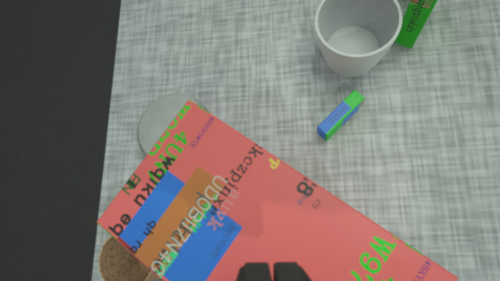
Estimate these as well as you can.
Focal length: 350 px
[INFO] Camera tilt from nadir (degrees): 18 deg
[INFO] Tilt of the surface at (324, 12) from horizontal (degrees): 84 deg
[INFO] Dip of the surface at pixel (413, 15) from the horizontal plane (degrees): 90 deg
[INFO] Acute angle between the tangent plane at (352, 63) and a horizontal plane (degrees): 83 deg
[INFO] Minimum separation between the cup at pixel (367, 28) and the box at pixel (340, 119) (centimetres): 2.0 cm
